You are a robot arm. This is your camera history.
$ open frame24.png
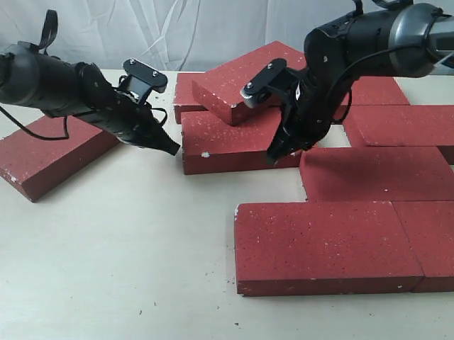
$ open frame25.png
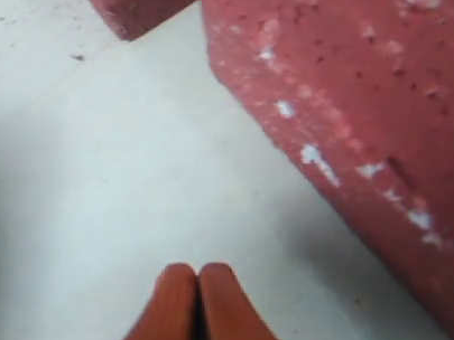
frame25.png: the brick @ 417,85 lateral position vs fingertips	0.05 metres right
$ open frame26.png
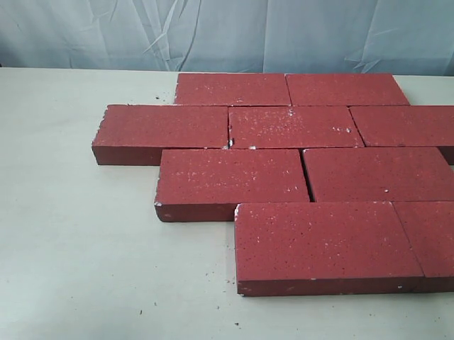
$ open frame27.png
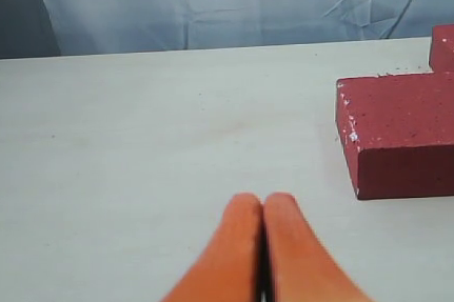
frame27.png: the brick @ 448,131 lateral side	right
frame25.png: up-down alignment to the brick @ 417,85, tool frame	0.05 metres up
